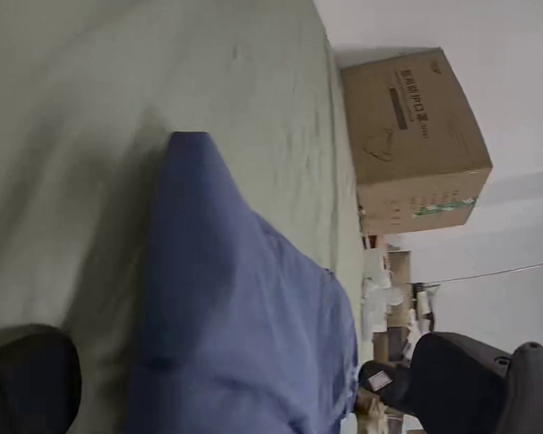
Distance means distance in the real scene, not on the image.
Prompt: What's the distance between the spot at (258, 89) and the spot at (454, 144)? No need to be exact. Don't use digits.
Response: eight hundred ninety-eight millimetres

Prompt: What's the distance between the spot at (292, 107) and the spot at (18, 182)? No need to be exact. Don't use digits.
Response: three hundred twenty-six millimetres

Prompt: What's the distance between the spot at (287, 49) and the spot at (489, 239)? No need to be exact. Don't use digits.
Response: three thousand two hundred forty-three millimetres

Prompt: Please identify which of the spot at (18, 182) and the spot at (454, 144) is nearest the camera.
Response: the spot at (18, 182)

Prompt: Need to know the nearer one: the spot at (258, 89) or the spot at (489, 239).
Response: the spot at (258, 89)

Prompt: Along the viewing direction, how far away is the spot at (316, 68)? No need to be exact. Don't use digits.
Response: five hundred eighty-three millimetres

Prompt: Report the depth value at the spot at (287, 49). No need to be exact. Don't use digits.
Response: three hundred seventy-one millimetres

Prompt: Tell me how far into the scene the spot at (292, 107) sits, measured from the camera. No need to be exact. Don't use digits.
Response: three hundred fifty-one millimetres

